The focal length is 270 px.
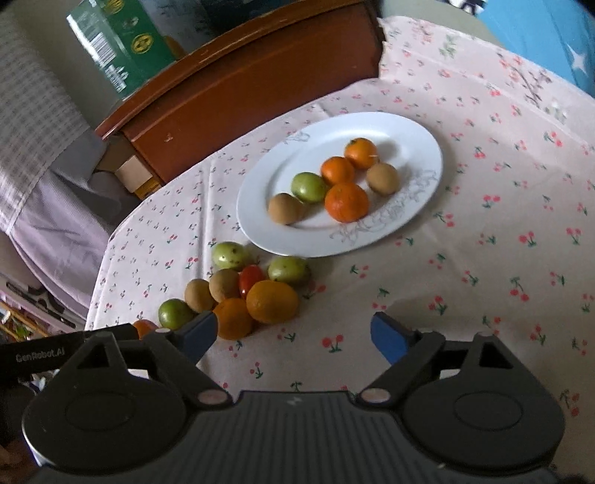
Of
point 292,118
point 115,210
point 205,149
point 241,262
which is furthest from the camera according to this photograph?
point 115,210

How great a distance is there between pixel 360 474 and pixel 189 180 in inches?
17.30

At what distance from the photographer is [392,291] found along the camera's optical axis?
0.168 m

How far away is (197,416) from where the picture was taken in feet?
0.162

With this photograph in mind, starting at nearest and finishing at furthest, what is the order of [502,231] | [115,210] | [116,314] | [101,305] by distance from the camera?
[502,231]
[116,314]
[101,305]
[115,210]

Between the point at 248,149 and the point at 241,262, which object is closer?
the point at 241,262

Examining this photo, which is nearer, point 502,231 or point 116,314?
point 502,231

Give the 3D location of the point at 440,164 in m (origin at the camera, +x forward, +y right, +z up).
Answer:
(0.198, 0.120, 0.070)

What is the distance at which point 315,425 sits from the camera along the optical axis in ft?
0.155

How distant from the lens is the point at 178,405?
50mm

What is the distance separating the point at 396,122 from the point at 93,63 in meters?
0.862

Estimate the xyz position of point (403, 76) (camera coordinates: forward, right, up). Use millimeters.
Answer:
(322, 160, 252)

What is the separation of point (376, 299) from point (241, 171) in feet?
0.841

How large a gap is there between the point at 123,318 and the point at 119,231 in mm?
233

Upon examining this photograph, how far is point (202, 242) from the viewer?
0.967ft

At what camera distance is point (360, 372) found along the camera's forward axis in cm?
14.6

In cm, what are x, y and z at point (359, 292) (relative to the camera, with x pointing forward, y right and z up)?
(17.9, 4.4, -2.8)

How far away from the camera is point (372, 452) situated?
0.039m

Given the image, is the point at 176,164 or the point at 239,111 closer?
the point at 239,111

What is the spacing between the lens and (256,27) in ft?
0.927

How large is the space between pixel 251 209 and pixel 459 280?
0.643 feet

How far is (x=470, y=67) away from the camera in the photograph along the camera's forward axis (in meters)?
0.197
